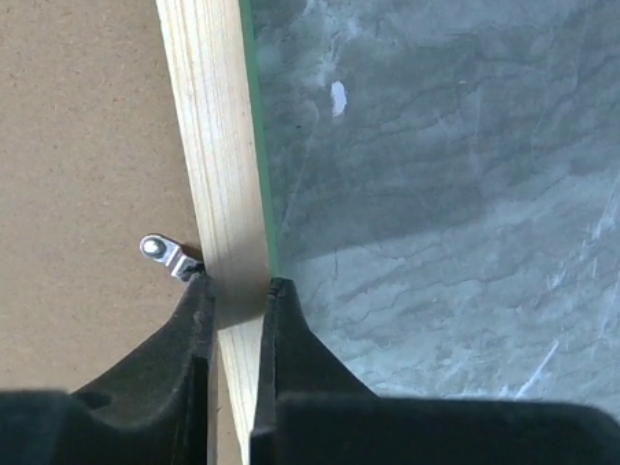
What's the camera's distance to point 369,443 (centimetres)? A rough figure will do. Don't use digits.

Three centimetres.

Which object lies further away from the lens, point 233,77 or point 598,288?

Point 598,288.

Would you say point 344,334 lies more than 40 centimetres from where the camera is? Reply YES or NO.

NO.

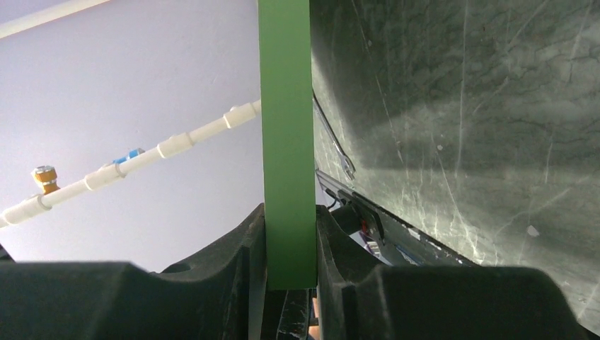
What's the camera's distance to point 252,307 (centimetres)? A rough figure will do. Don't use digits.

Nine centimetres.

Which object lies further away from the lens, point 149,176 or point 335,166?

Point 149,176.

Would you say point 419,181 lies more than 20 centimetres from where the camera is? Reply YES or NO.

YES.

